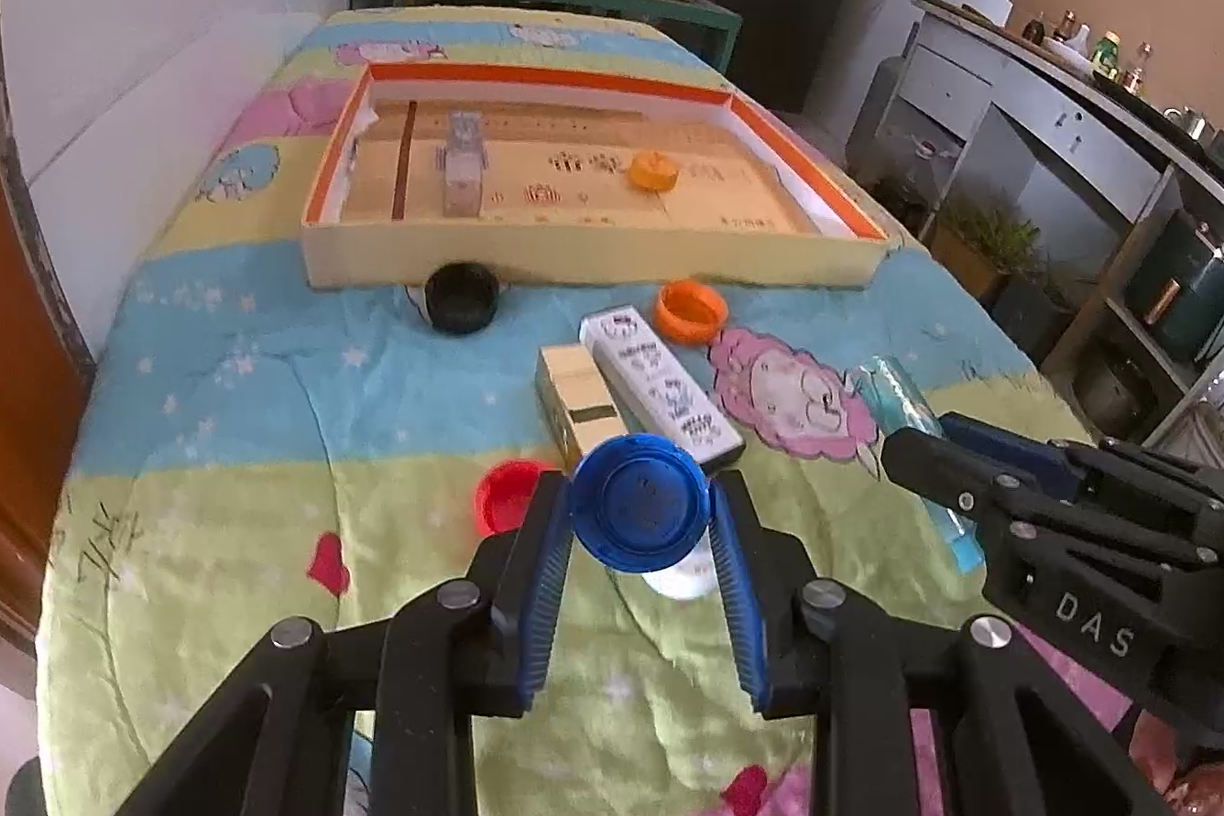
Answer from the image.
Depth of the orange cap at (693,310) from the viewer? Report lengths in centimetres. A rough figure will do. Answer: 25 cm
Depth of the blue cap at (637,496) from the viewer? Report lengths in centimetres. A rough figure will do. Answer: 12 cm
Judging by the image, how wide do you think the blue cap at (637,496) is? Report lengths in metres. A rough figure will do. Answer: 0.03 m
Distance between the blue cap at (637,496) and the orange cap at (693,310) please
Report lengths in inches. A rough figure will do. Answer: 6 in
